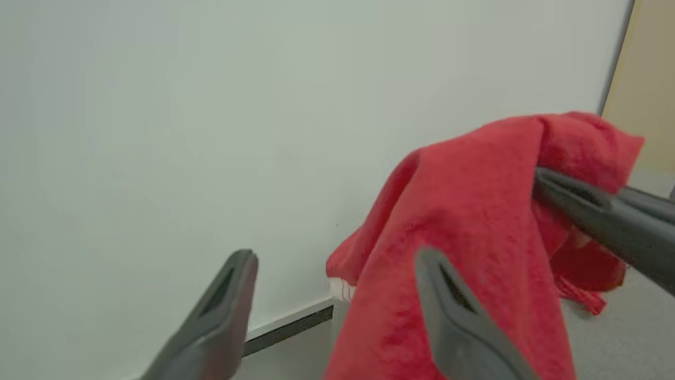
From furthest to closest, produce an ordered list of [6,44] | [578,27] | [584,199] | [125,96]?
[578,27]
[125,96]
[6,44]
[584,199]

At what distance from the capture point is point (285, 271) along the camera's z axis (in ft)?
2.658

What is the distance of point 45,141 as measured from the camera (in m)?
0.516

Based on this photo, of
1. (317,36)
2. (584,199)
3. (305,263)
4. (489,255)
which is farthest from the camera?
(305,263)

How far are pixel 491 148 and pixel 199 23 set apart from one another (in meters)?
0.562

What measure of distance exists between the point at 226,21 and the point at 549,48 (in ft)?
2.933

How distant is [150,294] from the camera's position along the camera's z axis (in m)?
0.653

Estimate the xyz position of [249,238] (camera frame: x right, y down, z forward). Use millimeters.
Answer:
(-165, 92, 735)

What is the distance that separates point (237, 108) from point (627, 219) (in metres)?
0.597

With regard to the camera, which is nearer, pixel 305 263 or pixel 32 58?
pixel 32 58

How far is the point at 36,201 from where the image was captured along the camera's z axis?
1.719ft

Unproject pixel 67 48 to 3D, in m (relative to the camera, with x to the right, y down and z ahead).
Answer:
(-0.346, -0.183, 0.506)

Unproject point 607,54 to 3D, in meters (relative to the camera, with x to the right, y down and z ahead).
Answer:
(0.862, -0.431, 1.301)

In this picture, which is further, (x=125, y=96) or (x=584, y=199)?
(x=125, y=96)

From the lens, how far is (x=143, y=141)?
588 millimetres

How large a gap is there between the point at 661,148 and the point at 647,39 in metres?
0.342

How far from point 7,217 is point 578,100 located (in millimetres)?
1468

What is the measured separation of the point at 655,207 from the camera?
0.151m

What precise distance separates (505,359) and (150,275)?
68.2cm

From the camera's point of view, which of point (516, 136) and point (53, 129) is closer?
point (516, 136)

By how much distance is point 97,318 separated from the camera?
61.1 centimetres

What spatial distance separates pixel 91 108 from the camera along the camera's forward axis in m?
0.538

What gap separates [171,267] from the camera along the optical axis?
0.662 meters
